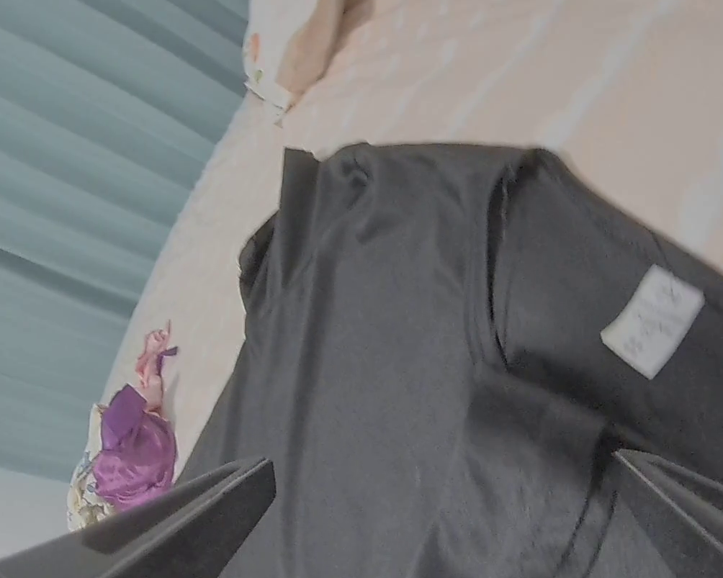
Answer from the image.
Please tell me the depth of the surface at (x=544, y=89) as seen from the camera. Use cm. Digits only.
16.5
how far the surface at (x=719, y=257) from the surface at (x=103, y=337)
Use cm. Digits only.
203.0
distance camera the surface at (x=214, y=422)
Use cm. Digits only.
31.8
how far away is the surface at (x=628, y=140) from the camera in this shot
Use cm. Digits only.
11.9
